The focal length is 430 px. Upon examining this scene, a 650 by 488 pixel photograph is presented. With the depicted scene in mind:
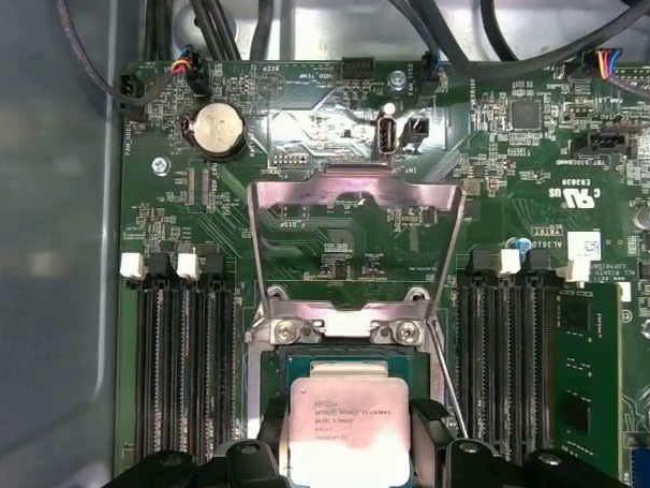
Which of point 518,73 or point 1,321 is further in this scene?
point 518,73

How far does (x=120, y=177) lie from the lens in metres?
0.171

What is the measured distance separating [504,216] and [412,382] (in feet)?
0.244

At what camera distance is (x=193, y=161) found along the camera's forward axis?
0.171m

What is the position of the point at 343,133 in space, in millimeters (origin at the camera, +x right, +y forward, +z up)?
(8, 171, 44)

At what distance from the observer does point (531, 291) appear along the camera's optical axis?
16.0cm

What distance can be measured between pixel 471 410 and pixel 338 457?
0.177ft

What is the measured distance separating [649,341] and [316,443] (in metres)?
0.135

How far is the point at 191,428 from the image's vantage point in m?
0.162

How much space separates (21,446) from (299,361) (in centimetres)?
8.7

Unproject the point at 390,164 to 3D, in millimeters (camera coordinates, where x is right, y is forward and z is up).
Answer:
(26, 170, 31)

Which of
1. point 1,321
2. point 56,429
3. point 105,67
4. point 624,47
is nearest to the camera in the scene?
point 1,321

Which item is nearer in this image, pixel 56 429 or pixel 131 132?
pixel 56 429

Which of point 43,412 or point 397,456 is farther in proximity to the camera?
point 397,456

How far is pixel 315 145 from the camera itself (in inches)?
6.73

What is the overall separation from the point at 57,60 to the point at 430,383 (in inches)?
6.69

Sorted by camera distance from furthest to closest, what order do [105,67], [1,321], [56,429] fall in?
[105,67] > [56,429] > [1,321]

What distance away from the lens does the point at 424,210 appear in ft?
0.553

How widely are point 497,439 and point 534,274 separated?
0.065m

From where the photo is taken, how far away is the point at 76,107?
145 mm

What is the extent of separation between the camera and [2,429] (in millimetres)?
111

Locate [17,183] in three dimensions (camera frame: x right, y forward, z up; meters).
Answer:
(-0.086, 0.118, 0.017)

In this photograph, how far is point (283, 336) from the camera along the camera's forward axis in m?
0.160
